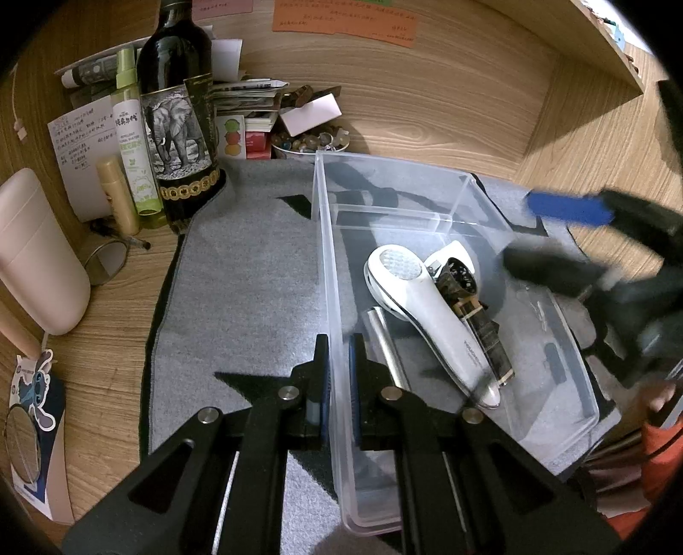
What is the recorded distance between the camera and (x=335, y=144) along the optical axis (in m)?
0.31

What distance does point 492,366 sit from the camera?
16.5 cm

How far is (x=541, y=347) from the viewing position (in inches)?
7.79

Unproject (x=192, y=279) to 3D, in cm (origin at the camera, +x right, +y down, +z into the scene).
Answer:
(-12.9, 0.3, 20.1)

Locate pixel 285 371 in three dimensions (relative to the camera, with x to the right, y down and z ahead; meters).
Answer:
(-0.037, 0.063, 0.165)

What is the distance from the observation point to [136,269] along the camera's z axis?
0.692ft

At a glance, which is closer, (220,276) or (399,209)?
(220,276)

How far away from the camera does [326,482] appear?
12.1 centimetres

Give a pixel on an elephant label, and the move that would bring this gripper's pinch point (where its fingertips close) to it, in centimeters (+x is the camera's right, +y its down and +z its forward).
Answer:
(179, 128), offset (-13.3, -15.7, 3.0)

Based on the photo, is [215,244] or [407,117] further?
[407,117]

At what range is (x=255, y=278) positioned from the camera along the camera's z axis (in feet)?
0.69

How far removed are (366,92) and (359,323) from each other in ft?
1.14

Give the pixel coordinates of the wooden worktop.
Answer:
[107, 325]

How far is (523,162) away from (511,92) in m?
0.17

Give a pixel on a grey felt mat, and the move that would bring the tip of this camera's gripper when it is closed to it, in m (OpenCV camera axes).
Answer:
(248, 273), offset (-0.079, -0.037, 0.083)

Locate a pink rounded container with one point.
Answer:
(39, 256)

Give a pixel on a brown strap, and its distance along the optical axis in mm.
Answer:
(478, 316), 181 mm

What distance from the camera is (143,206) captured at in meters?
0.23

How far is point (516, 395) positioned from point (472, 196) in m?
0.19

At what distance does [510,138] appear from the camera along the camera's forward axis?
406mm

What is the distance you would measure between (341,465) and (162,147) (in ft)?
0.83

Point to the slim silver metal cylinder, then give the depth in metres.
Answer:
(386, 346), 0.177 metres

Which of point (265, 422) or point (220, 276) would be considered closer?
point (265, 422)
